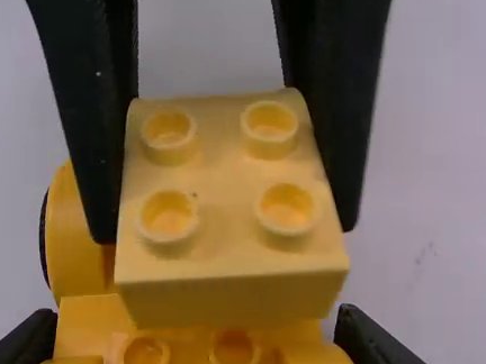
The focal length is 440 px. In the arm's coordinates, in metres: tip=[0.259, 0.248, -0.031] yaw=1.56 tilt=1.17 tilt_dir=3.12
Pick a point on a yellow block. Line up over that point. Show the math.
Yellow block: at (230, 236)
Where the gripper would land: (195, 333)
Error right in the image ~ 0.005 m
Error up in the image ~ 0.000 m
Image right, in the arm's axes = (cos(yaw), sin(yaw)) = (cos(1.56), sin(1.56)) = (0.011, 1.000)
Image up, in the arm's axes = (-sin(yaw), cos(yaw)) = (-1.000, 0.011)
Move = error right * image right + error up * image up = 0.005 * (0.011, 1.000) + 0.000 * (-1.000, 0.011) = (0.000, 0.005) m
Goal = tip + move = (0.259, 0.248) + (0.000, 0.005) = (0.259, 0.253) m
Distance to move = sqrt(0.000**2 + 0.005**2) = 0.005 m
Lined up before moving (within 0.02 m)? 0.005 < 0.02, so yes
